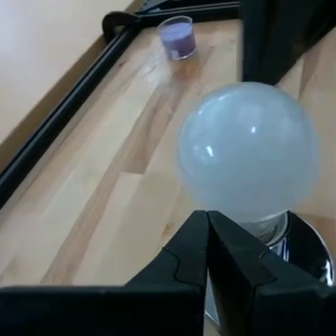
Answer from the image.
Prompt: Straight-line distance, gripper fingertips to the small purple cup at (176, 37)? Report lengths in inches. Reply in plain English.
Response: The gap from the gripper tips to the small purple cup at (176, 37) is around 15.0 inches.

